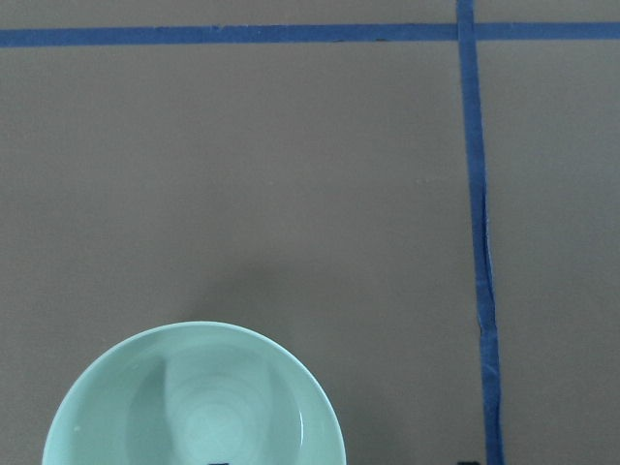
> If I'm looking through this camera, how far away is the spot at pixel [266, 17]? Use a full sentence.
The spot at pixel [266, 17] appears at a camera distance of 0.241 meters.
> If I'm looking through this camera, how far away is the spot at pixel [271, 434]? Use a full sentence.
The spot at pixel [271, 434] appears at a camera distance of 0.226 meters.
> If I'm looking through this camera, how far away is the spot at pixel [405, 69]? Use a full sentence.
The spot at pixel [405, 69] appears at a camera distance of 0.242 meters.
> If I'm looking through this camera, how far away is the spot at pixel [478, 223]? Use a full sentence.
The spot at pixel [478, 223] appears at a camera distance of 0.238 meters.
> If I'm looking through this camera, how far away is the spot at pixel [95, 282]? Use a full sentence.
The spot at pixel [95, 282] appears at a camera distance of 0.228 meters.
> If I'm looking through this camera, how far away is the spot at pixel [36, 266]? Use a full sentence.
The spot at pixel [36, 266] appears at a camera distance of 0.227 meters.
